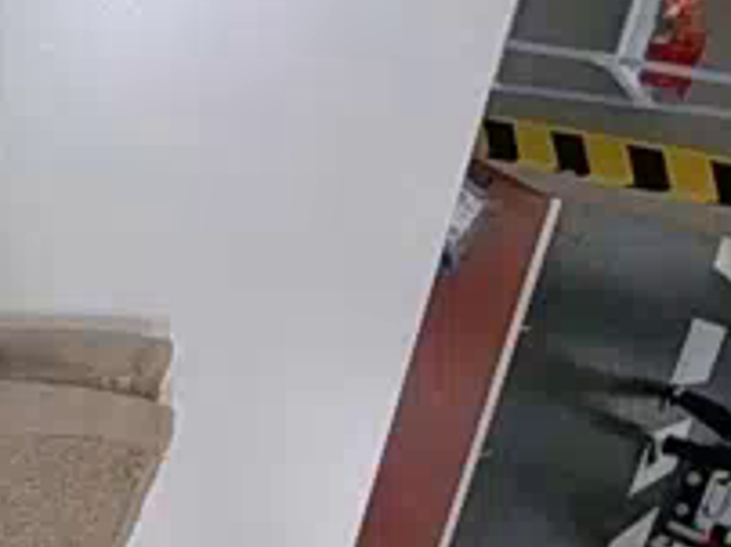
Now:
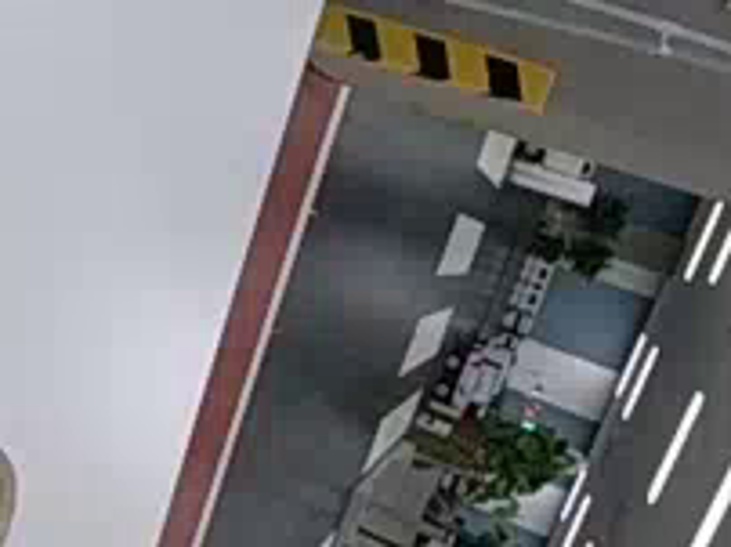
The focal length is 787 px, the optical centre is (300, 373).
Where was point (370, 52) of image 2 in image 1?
[579, 167]
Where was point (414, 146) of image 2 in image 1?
[638, 252]
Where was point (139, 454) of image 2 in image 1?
out of view
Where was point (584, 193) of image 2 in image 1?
out of view
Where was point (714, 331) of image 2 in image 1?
out of view
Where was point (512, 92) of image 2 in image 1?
out of view
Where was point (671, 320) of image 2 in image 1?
out of view
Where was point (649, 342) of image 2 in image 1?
out of view
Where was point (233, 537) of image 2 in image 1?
out of view
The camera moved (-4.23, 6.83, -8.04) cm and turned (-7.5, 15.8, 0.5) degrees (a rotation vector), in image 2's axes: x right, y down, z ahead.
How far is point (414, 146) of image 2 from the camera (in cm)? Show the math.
Same point in image 1: (638, 252)
Lens distortion: small
Corrected for the turn = (638, 252) rotated by (7.5, -15.8, -0.5) degrees = (407, 155)
Disparity in y = 155 - 146 = 9 px, too small to triangulate
Depth ~ 436.3 cm
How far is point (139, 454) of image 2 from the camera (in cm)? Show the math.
Same point in image 1: out of view, so can't triangulate
Depth ~ 50.4 cm
